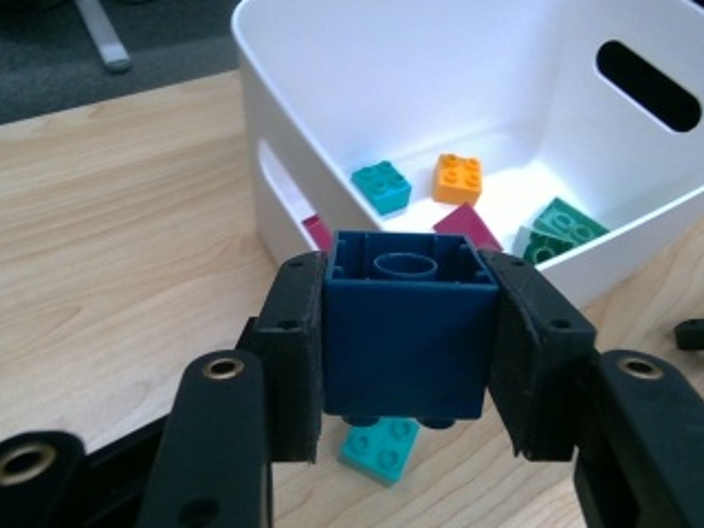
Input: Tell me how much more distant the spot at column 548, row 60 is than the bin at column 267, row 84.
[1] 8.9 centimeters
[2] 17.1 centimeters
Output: [2]
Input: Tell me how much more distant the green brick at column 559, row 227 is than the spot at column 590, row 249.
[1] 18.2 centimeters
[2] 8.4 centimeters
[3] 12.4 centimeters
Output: [1]
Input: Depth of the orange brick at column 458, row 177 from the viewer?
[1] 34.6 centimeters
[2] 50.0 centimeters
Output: [1]
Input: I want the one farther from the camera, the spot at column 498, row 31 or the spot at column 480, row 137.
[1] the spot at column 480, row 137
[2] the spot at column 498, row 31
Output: [1]
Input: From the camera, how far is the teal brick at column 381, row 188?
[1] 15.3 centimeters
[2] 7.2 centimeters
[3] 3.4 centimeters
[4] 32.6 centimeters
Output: [4]
